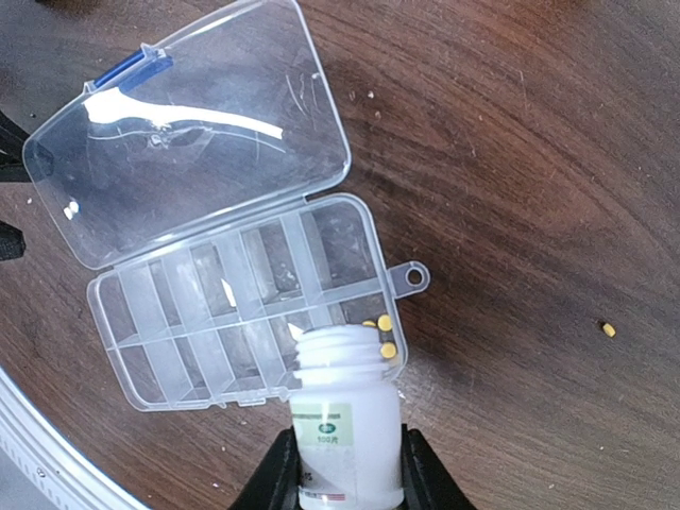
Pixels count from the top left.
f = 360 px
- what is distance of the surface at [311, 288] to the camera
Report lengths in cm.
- The surface at [311, 288] sits about 13.3 cm away.
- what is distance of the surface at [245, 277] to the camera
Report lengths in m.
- Estimated at 0.136 m.
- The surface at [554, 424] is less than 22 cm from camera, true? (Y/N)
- Y.
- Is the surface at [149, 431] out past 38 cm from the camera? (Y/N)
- N.
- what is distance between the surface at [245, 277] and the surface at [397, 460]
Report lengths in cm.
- Straight line: 8.8 cm.
